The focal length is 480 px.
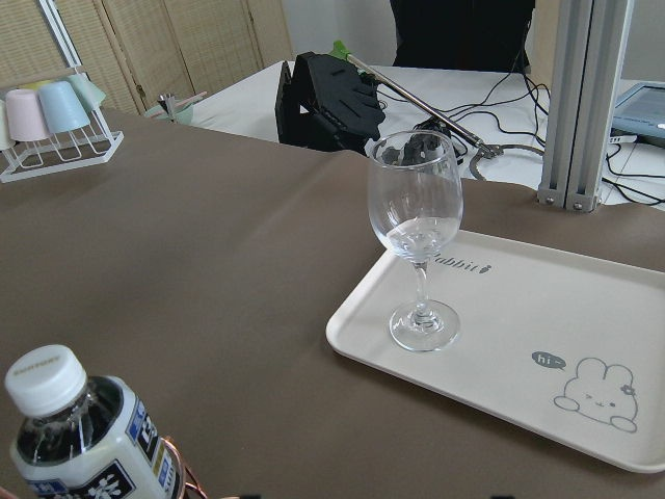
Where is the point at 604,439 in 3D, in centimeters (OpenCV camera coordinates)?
(20.4, 14.5, 36.2)

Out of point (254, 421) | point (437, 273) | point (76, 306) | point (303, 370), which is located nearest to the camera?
point (254, 421)

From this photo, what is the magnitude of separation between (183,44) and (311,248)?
5.784 feet

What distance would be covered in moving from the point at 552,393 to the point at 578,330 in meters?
0.079

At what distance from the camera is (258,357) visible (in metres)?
0.489

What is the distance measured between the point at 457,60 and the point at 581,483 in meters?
1.303

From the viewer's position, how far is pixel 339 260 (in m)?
0.590

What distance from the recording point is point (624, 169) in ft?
2.700

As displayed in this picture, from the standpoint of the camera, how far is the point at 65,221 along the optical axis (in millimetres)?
792

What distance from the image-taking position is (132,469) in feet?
0.800

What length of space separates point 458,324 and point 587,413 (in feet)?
0.438

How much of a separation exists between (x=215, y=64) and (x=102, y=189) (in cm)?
151.3

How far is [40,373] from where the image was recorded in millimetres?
218

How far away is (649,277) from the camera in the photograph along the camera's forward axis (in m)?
0.474

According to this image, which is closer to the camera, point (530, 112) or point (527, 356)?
point (527, 356)

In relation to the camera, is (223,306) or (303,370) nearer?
(303,370)

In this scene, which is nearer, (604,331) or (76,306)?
(604,331)

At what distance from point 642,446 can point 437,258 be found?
0.883ft

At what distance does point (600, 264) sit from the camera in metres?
0.499

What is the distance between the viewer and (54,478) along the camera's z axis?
0.223 metres

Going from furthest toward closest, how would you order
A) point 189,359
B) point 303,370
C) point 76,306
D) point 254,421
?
point 76,306
point 189,359
point 303,370
point 254,421

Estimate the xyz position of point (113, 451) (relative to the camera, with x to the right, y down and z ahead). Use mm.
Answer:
(-107, 99, 233)

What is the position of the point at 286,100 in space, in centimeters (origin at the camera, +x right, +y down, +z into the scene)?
(-9.6, -30.0, 97.6)
